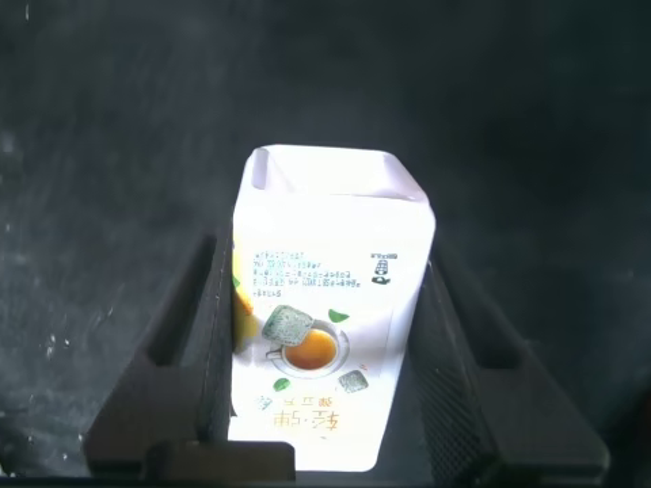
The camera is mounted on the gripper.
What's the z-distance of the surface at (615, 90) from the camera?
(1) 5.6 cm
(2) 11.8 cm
2
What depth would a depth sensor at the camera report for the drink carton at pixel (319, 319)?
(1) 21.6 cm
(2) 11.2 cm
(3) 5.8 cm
2
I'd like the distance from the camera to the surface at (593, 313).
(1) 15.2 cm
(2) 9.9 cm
1
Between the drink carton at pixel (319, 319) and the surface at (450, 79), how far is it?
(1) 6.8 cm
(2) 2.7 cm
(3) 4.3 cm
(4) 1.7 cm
1
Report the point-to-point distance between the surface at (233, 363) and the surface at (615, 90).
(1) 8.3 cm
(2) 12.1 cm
2
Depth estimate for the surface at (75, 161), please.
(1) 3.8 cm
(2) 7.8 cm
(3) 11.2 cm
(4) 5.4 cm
3
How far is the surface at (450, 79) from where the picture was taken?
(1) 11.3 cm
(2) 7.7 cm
1
